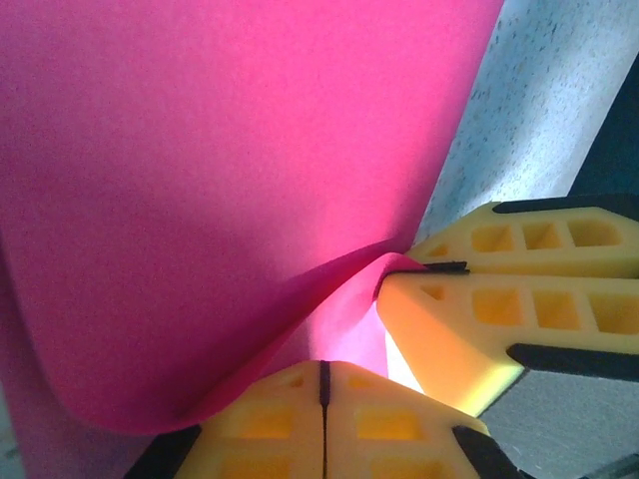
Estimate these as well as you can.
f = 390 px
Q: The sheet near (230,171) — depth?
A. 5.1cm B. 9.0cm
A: A
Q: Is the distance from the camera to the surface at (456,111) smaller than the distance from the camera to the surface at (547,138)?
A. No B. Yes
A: B
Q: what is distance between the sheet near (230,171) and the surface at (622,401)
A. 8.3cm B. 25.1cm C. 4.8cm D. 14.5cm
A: A
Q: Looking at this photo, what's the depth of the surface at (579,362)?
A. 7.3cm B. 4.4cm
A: A
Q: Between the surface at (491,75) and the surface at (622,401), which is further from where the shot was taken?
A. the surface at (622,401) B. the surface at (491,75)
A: B
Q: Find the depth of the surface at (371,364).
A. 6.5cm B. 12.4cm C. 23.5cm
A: B
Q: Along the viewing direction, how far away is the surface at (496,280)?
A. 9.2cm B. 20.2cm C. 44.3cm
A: A
